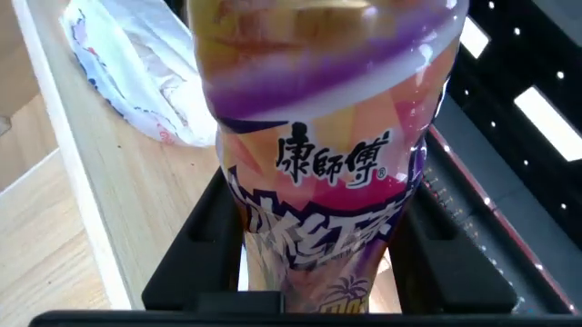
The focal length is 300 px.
Okay, pixel (172, 280) versus pixel (3, 215): which one's closer to the camera? -> pixel (172, 280)
Measure the straight-line distance from pixel (416, 223) to pixel (494, 274). A rough figure will do. -> 2cm
depth of pixel (494, 274)
A rough figure will do. -> 7cm
For this image, determine the depth of pixel (47, 191). A rough figure will do. -> 28cm
